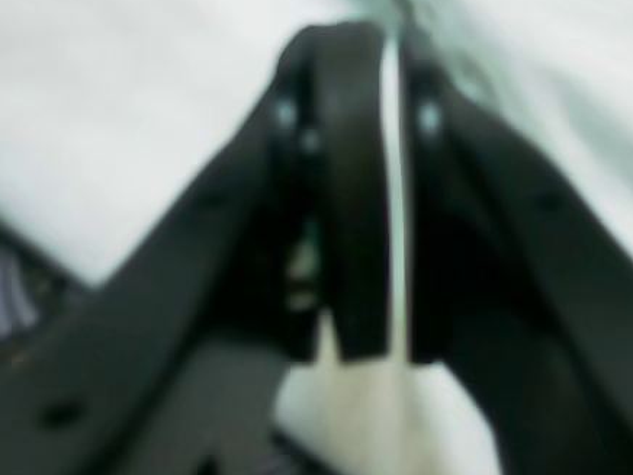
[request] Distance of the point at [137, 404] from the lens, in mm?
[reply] Maybe 63 mm.
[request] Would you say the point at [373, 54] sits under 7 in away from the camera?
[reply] Yep
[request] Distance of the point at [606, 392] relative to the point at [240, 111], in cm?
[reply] roughly 10.4 cm
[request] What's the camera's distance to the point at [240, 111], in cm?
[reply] The depth is 15.1 cm.
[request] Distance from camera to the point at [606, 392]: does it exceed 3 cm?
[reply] Yep
